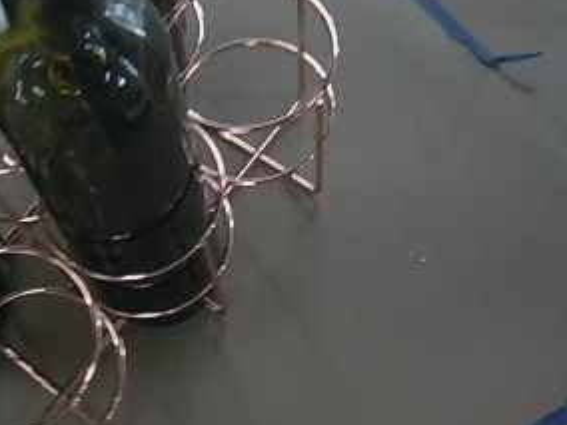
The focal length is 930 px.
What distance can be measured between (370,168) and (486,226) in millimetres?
70

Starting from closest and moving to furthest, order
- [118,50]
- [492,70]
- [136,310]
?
1. [118,50]
2. [136,310]
3. [492,70]

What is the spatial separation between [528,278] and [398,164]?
92mm

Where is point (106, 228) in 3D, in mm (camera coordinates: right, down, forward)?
(-73, 7, 378)

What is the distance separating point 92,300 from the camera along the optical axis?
457mm

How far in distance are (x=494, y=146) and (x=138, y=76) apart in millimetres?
281

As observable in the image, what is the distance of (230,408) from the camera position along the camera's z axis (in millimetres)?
487

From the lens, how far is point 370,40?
57.2 centimetres

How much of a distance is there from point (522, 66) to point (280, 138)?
0.480ft

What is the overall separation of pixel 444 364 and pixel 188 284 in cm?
14.0

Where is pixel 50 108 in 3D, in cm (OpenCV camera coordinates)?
(-7.9, -3.5, 30.8)

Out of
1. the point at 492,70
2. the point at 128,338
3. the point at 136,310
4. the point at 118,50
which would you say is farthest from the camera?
the point at 492,70

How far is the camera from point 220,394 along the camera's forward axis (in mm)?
490

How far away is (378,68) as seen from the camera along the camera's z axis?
0.564 meters

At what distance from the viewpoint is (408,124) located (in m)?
0.550

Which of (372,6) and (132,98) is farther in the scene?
(372,6)

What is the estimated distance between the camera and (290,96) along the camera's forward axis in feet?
1.832

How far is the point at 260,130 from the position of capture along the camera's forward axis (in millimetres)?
549

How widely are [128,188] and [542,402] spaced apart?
251mm

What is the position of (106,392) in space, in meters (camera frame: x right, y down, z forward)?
(-0.094, 0.096, 0.490)

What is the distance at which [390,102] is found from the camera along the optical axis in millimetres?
555

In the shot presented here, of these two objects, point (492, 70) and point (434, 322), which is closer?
point (434, 322)

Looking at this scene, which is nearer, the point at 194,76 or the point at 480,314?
the point at 480,314
